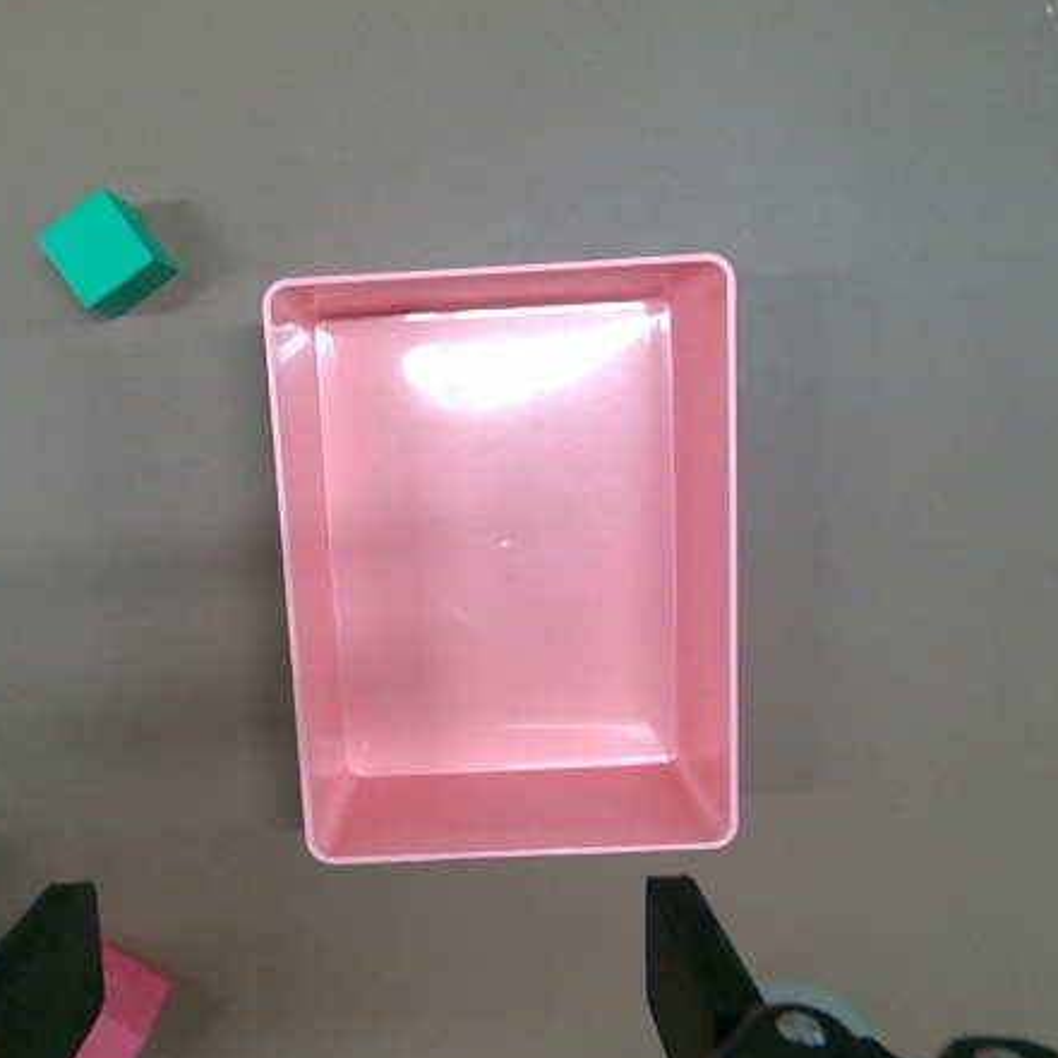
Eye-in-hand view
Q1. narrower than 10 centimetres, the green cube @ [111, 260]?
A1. yes

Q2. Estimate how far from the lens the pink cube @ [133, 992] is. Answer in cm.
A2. 62.5 centimetres

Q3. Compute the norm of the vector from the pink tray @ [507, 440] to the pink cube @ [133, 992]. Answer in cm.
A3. 44.7 centimetres

